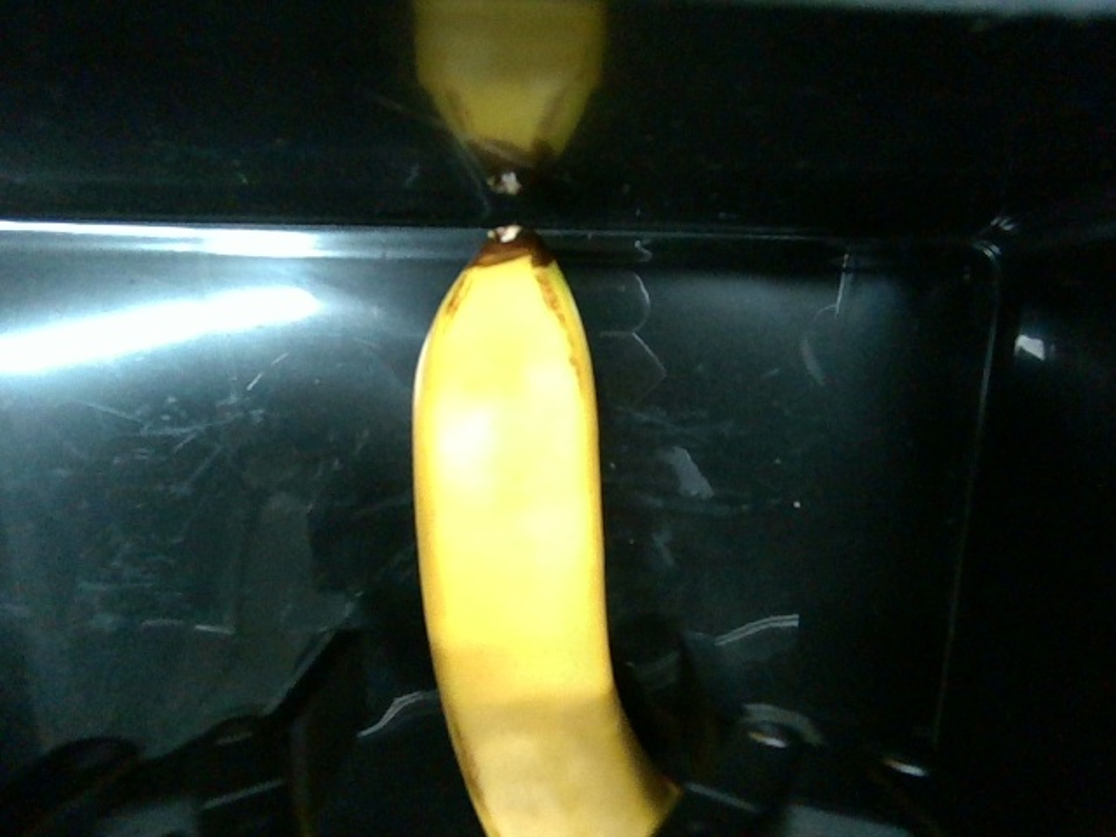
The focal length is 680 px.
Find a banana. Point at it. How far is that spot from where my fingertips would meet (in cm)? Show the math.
Where the fingertips would meet: at (521, 681), depth ≈ 16.4 cm
Banana: at (551, 759), depth ≈ 12.3 cm
Forward = object depth − fingertip depth = 12.3 − 16.4 = -4.1 cm
Right of the fingertips ≈ 0.8 cm
Down from the fingertips ≈ -0.1 cm
Distance = √(forward² + right² + down²) = √((-4.1)² + 0.8² + (-0.1)²) = 4.2 cm
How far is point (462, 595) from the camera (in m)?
0.12
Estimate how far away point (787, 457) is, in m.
0.15
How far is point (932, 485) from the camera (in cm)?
15.8
